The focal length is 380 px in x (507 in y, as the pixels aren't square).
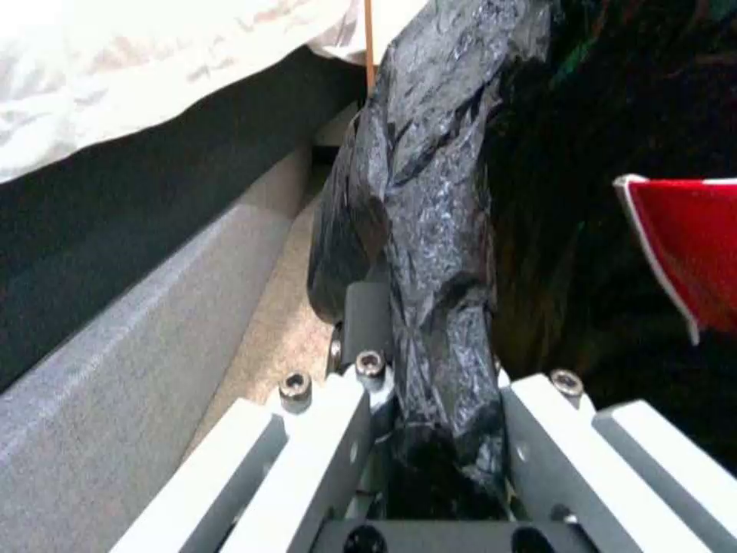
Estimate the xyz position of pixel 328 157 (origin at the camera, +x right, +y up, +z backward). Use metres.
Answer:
(-0.115, 0.268, -1.132)

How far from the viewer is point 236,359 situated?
56.3cm

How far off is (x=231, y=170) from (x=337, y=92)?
0.36 metres

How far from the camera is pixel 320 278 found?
0.17 metres

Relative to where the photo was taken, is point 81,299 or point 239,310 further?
point 239,310

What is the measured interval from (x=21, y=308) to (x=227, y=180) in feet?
0.86

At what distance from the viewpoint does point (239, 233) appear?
1.849 feet

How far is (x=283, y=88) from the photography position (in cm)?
58.9

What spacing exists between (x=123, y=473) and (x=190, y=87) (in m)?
0.29

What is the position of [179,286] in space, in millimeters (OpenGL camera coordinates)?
(-216, -9, -430)

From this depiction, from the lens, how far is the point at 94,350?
33.4 cm

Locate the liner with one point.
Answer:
(430, 231)

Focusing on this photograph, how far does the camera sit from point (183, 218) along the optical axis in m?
0.44

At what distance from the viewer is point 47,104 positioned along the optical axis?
251 millimetres

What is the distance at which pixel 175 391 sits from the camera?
0.43 metres

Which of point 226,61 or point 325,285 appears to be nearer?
point 325,285

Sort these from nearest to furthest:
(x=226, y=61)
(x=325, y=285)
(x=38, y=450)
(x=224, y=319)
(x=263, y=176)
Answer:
(x=325, y=285), (x=38, y=450), (x=226, y=61), (x=224, y=319), (x=263, y=176)

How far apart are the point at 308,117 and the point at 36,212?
1.545 feet
